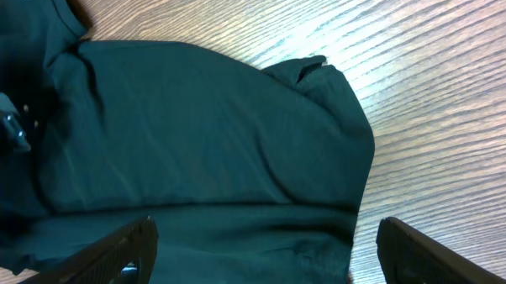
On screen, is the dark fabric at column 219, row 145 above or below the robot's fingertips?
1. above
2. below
1
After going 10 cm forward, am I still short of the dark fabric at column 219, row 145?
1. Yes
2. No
1
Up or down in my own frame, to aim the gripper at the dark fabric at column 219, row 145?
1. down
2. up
1
